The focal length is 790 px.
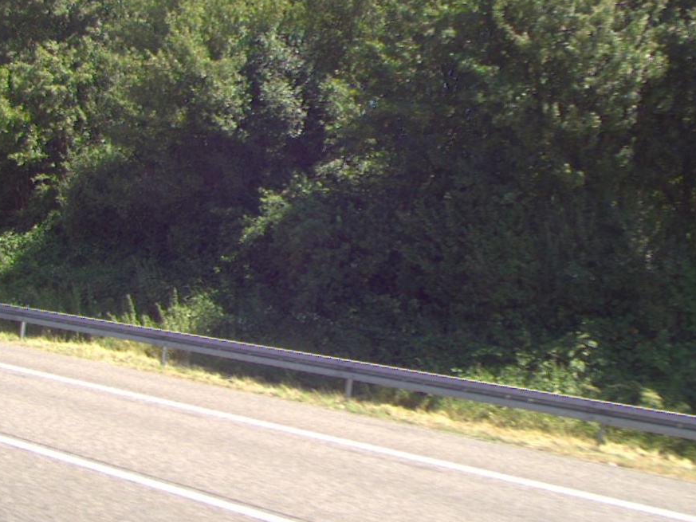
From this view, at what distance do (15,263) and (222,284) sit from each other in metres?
7.58

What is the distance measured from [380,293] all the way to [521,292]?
3.16 m

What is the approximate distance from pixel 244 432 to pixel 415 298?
9336 mm

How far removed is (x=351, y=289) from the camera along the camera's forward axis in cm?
1819

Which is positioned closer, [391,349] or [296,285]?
[391,349]

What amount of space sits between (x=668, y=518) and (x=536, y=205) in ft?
33.7

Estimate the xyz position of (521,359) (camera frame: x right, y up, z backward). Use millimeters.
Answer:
(3267, -1827, -15608)

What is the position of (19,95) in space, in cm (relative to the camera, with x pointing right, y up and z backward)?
(-1034, 506, -2397)

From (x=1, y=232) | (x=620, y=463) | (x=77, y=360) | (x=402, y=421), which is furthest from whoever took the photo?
(x=1, y=232)

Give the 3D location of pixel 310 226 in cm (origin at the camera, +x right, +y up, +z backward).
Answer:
(-87, 73, -1764)

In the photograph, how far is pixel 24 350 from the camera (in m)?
15.4

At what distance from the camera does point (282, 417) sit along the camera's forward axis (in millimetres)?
10998

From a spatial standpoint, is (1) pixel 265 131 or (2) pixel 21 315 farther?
(1) pixel 265 131

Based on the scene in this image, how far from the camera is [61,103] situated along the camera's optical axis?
79.7 feet

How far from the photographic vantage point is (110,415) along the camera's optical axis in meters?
8.93

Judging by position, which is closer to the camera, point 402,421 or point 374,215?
point 402,421

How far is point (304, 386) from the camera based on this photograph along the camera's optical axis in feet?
51.3

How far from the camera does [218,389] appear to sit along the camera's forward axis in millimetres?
13504

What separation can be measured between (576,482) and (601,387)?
6.44m

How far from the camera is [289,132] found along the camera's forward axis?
65.4 ft

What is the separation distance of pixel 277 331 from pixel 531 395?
7076mm

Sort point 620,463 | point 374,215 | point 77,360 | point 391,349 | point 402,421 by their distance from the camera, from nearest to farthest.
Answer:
point 620,463 → point 402,421 → point 77,360 → point 391,349 → point 374,215

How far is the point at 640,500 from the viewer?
28.4ft
